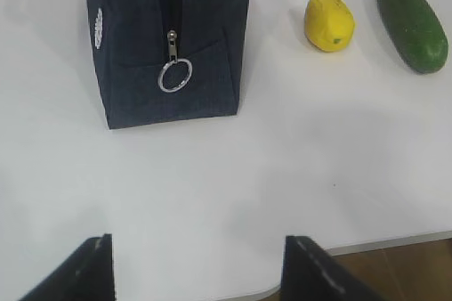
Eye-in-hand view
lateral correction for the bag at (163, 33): Left
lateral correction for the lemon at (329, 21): Right
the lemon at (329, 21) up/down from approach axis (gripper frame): 3.5 centimeters up
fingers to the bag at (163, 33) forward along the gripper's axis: 27.1 centimeters
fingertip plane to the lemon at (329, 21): 38.5 centimeters
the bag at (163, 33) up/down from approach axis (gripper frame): 3.5 centimeters up
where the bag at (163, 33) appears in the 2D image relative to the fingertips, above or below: Above
